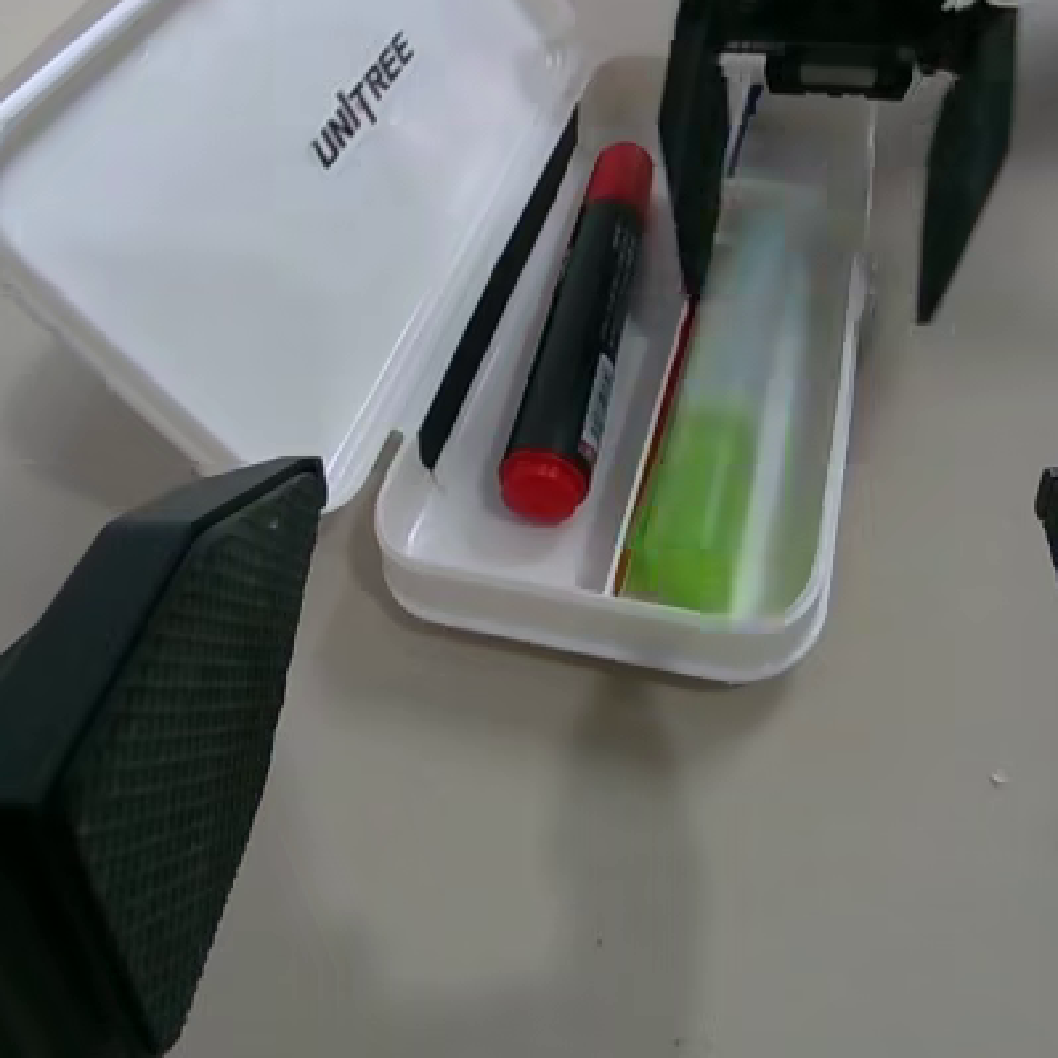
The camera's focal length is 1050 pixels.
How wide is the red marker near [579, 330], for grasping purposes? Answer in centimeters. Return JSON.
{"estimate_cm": 1.7}
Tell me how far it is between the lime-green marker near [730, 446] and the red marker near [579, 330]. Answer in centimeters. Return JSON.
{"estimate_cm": 4.6}
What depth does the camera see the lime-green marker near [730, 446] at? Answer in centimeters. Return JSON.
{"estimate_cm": 22.7}
